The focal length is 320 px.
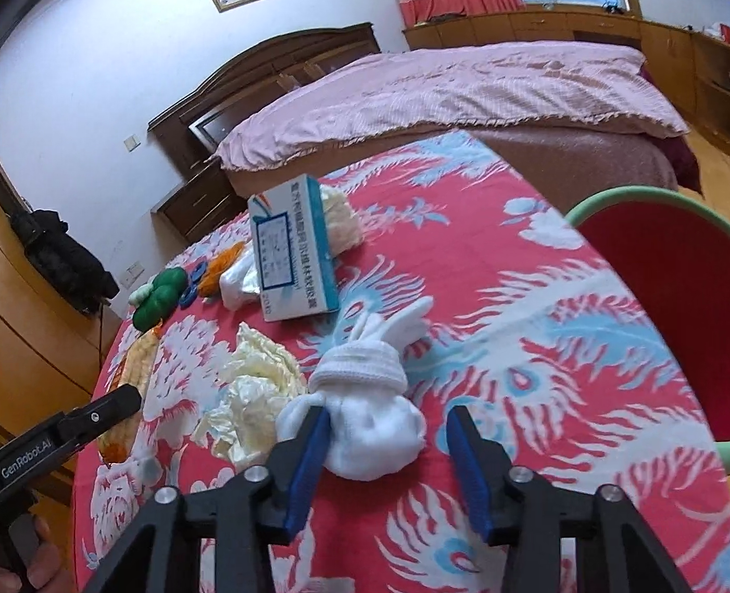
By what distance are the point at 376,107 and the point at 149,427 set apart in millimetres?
970

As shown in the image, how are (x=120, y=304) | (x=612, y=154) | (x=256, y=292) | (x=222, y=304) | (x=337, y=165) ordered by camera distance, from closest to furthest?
1. (x=256, y=292)
2. (x=222, y=304)
3. (x=612, y=154)
4. (x=337, y=165)
5. (x=120, y=304)

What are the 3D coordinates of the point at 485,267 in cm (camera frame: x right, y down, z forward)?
(7.1, -1.8, 18.1)

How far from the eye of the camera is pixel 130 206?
1524 millimetres

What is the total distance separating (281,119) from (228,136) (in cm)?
40.9

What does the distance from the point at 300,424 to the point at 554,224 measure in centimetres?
19.3

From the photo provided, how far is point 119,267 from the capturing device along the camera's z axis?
1562 mm

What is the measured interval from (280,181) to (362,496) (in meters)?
1.36

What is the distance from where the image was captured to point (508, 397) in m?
0.12

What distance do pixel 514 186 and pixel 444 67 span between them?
4.477 feet

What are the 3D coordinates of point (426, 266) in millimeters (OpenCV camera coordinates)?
(39, -19, 202)

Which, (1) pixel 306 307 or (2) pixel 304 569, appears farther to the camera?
(1) pixel 306 307

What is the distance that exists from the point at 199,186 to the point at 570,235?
5.900 ft

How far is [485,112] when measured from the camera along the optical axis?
0.60 meters

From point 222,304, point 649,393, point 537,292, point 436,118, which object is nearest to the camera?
point 649,393

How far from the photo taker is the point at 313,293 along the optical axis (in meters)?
0.19

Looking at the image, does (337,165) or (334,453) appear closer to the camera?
(334,453)

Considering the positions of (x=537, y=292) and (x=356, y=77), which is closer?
(x=537, y=292)

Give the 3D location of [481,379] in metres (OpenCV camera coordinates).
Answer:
(0.053, 0.037, 0.135)

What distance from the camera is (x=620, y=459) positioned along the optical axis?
8.2cm

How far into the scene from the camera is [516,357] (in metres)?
0.14

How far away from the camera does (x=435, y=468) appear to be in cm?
11.6

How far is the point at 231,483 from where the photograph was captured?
0.224ft
